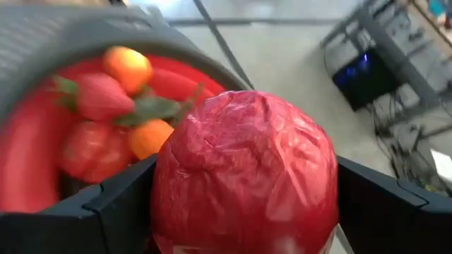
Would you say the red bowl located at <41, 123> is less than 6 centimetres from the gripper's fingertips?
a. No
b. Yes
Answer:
a
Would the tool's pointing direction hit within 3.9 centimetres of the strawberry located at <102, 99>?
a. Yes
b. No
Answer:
b
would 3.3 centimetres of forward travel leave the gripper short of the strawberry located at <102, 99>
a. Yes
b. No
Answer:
a
